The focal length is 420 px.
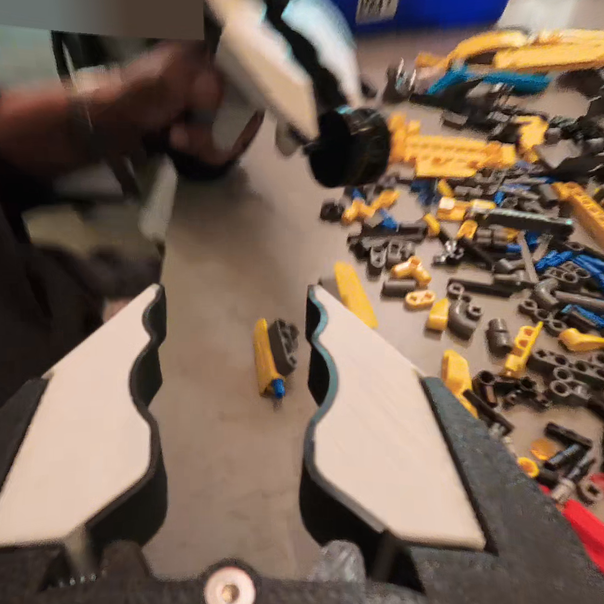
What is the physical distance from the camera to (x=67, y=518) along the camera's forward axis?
5.8 cm

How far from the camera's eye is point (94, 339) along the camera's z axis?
0.10 metres

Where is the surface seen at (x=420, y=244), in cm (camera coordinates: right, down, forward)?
(6.8, -3.3, 26.5)

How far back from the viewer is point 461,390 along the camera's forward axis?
194mm

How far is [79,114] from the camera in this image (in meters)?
0.25

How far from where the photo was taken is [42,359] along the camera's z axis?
0.22 m

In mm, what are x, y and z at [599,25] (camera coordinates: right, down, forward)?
(296, -279, 501)

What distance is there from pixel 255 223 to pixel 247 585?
236 millimetres

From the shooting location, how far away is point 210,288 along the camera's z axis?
230 millimetres

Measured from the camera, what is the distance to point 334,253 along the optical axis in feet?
0.84

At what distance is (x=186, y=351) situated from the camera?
0.661 feet

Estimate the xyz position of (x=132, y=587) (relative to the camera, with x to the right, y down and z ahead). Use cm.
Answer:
(-2.1, 3.6, 4.7)

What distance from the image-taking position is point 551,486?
0.567ft
